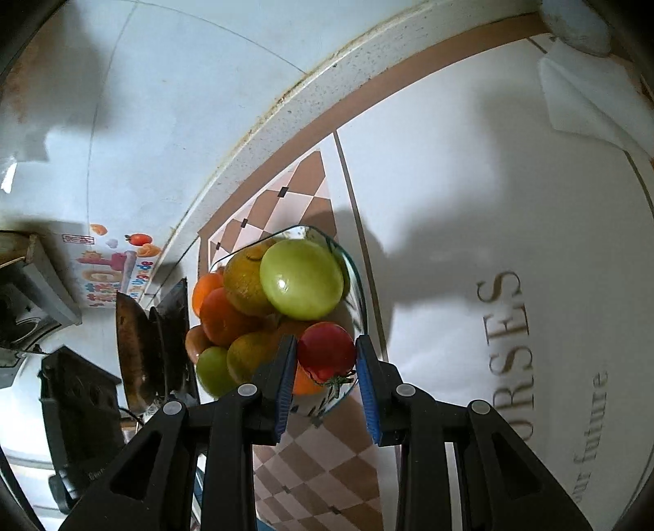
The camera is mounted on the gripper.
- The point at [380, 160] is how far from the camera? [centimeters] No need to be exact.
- 19 cm
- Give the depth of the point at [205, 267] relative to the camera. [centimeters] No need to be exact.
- 40 cm
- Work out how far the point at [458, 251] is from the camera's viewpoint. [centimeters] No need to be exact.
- 14 cm
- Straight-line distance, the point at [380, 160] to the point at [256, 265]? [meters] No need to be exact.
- 0.13 m
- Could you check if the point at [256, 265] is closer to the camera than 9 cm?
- no
